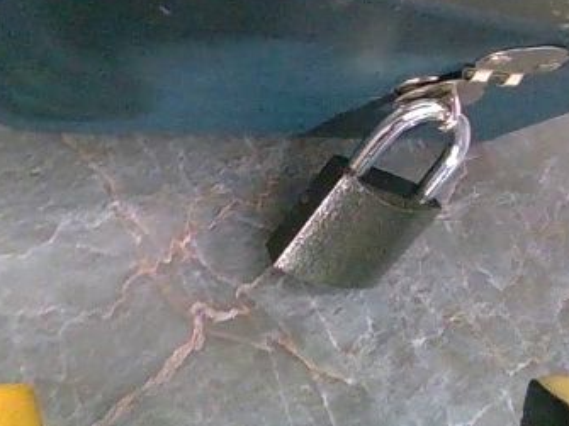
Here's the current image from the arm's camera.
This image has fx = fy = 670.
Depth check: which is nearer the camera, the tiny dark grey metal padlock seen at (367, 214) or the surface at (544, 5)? Going with the surface at (544, 5).
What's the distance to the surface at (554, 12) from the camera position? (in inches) Roughly 4.4 inches.
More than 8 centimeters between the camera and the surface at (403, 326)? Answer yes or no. yes
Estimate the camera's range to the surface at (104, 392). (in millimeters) Maybe 131 millimeters.
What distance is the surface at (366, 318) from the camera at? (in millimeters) It's 174 millimeters away.
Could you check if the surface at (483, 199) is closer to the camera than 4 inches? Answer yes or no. no
